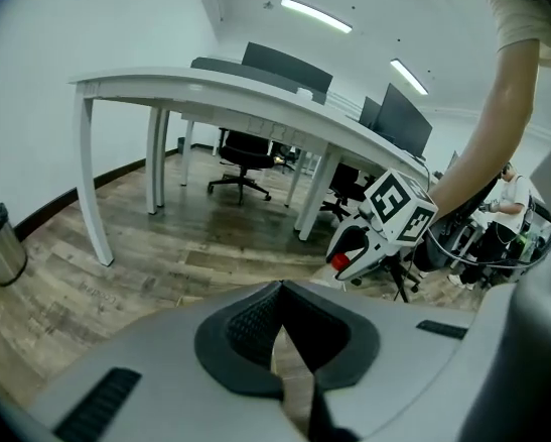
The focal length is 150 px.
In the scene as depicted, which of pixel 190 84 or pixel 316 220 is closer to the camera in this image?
pixel 190 84

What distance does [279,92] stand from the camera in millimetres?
283

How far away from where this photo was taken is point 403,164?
0.447 m

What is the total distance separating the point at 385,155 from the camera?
1.371 ft

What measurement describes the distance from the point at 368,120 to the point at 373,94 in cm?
347.1

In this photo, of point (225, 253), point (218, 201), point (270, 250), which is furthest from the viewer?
point (218, 201)

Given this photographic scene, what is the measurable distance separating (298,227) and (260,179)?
52.13 inches

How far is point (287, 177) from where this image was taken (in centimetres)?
297.7

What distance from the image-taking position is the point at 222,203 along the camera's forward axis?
1.325 meters

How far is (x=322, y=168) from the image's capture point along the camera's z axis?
95.5 cm

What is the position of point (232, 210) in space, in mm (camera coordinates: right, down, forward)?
(-371, -88, 1272)

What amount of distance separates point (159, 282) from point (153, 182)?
619mm

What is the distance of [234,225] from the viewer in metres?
1.104

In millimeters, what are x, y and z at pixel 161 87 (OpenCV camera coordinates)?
(-280, -315, 235)

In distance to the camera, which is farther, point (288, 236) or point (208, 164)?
point (208, 164)

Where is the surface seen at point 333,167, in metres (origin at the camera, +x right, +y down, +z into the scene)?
(0.380, -0.347, 0.907)

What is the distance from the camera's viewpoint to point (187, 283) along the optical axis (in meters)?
0.617

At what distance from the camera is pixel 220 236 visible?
3.144 feet

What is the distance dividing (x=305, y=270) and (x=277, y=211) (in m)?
0.744

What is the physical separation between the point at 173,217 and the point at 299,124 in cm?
99.9

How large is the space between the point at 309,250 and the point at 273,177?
72.83 inches

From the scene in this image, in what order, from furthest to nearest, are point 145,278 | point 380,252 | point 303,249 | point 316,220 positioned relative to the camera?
1. point 316,220
2. point 303,249
3. point 145,278
4. point 380,252

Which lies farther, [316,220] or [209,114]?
[316,220]
